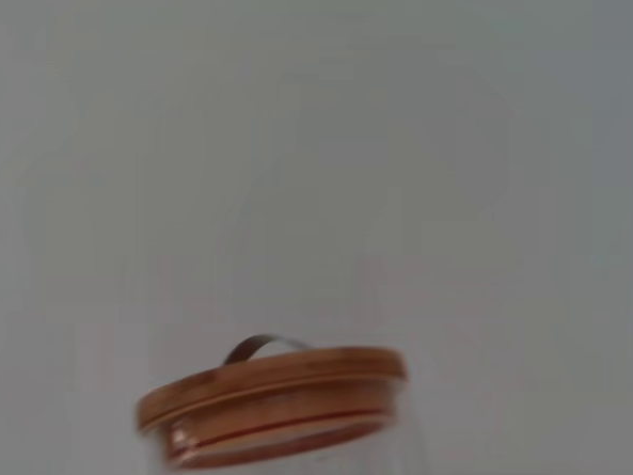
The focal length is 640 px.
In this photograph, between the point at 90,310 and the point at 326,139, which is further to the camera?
the point at 90,310

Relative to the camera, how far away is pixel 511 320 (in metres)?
0.324

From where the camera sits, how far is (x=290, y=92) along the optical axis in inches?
12.87

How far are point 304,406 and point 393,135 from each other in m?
0.136

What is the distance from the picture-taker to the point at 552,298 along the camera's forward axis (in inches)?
12.28

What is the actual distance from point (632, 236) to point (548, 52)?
8.9 centimetres

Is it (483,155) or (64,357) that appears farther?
(64,357)

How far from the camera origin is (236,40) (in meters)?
0.330

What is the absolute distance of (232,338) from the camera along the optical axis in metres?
0.403

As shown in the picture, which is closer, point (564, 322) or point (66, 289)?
point (564, 322)

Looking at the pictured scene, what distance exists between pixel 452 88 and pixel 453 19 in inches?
1.16

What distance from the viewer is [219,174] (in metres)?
0.356

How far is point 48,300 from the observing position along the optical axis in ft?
1.524

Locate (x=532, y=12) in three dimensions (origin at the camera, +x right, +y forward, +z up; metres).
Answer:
(0.091, 0.275, 0.096)

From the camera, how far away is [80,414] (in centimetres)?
48.9

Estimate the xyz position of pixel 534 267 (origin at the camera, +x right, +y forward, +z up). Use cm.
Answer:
(10.4, 30.9, -1.4)

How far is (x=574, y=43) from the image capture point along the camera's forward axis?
0.272 meters

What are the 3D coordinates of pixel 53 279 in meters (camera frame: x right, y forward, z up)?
(-0.182, 0.455, -0.029)

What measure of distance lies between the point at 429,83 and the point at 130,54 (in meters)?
0.163

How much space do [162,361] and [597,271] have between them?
27.8cm

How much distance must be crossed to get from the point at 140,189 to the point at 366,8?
0.171 metres
